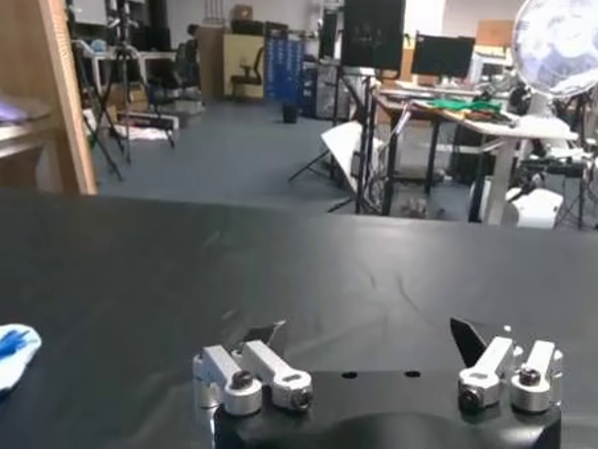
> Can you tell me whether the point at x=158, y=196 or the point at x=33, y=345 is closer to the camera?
The point at x=33, y=345.
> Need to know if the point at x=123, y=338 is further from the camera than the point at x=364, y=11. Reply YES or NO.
NO.
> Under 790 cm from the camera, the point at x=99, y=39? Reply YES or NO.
YES.
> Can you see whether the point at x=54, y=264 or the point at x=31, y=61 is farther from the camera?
The point at x=31, y=61.
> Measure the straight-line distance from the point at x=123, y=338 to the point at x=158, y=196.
~270 cm.
